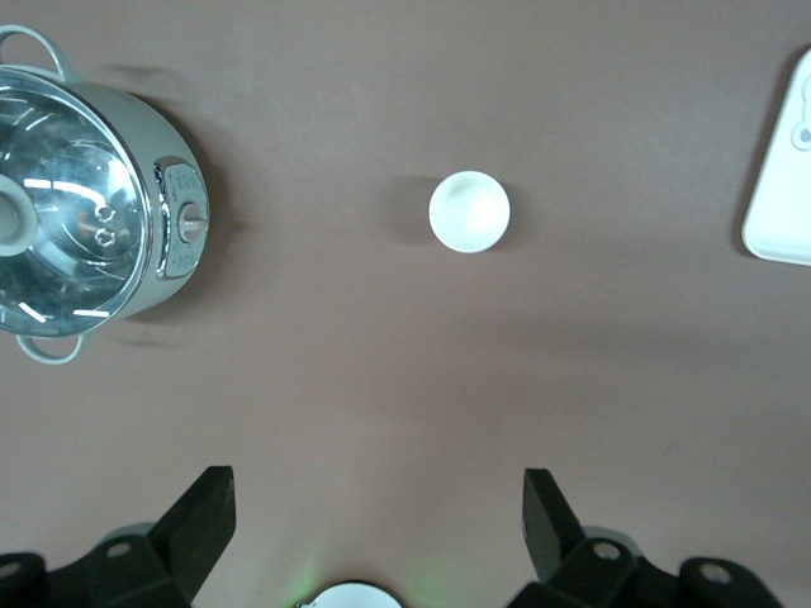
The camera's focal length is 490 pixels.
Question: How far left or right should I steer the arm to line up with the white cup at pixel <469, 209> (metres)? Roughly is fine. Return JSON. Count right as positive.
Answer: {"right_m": 0.07}

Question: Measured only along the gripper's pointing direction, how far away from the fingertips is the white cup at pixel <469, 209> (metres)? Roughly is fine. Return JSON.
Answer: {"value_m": 0.36}

